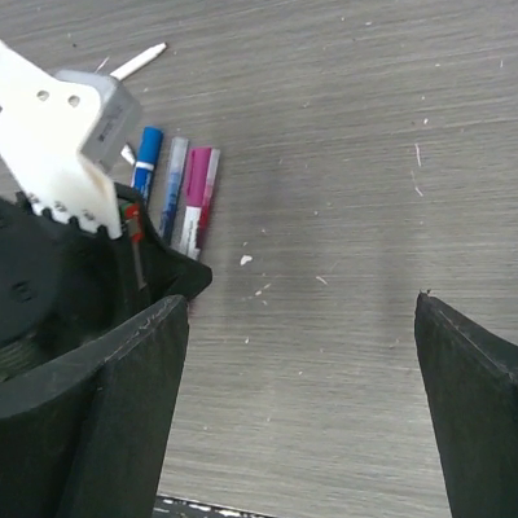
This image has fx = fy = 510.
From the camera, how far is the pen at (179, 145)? around 42.5cm
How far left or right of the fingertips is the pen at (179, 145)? left by 10.2cm
